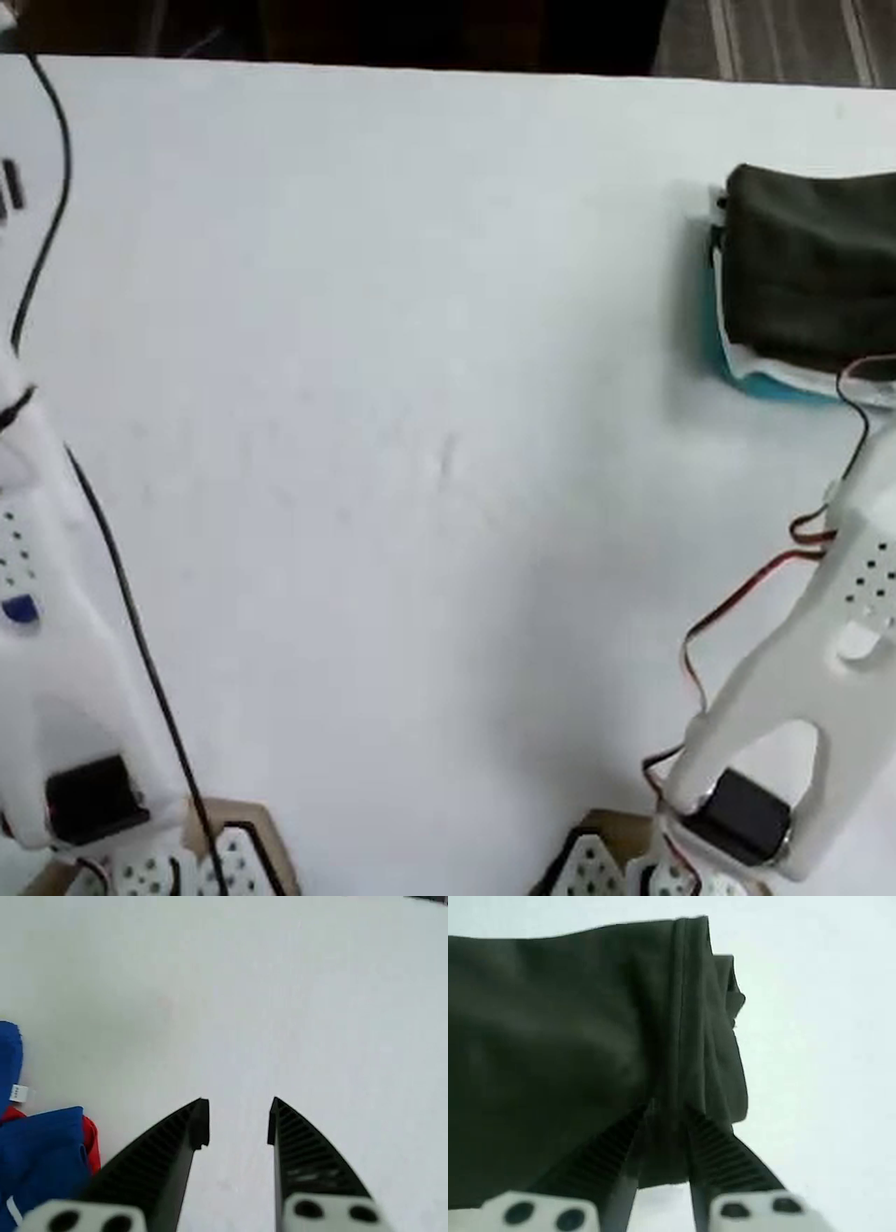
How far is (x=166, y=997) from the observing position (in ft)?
0.899

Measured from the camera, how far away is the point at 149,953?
28.0cm

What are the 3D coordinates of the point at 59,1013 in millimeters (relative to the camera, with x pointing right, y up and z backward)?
(-135, 39, -274)

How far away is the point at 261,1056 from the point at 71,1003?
0.169m

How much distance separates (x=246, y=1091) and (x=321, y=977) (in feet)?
0.377

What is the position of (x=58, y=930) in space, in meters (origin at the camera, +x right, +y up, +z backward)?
(-0.139, 0.114, -0.282)

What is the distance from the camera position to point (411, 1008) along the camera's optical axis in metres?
0.264

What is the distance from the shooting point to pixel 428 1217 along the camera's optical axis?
0.246 metres

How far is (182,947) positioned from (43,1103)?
176mm

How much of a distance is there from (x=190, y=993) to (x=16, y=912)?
6.89 inches

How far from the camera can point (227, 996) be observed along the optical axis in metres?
0.272

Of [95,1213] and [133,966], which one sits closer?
[95,1213]

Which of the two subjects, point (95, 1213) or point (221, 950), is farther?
point (221, 950)

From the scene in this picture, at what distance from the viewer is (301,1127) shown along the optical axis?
10.8cm

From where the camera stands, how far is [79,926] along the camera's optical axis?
0.283 m

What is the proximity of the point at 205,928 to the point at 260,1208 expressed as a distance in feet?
0.780

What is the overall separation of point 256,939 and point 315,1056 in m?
0.111

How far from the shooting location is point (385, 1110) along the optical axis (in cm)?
25.6

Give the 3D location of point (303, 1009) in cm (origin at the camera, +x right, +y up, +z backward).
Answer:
(7.4, 4.2, -26.9)

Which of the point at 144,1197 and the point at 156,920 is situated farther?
the point at 156,920

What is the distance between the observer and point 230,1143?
25.7 cm
